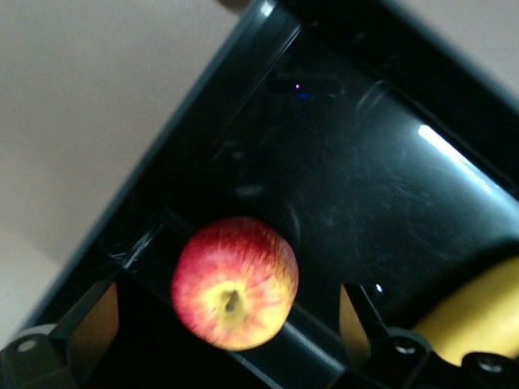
Suppose the banana at pixel (499, 308) stays put and the apple at pixel (233, 282) is blown away from it. Would the apple at pixel (233, 282) drift to the right in the photo? -> no
Starting above the apple at pixel (233, 282), does the gripper need to move left in the image to reach the banana at pixel (499, 308)? -> no
